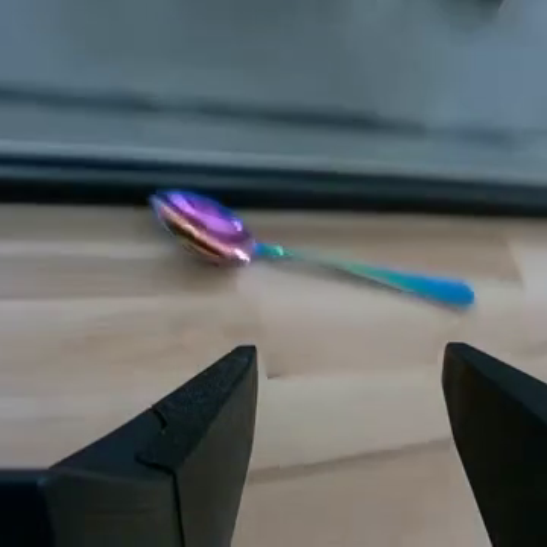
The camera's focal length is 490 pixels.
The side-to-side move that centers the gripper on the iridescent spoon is 6 cm left.
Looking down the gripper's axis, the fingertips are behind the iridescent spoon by 13 cm.
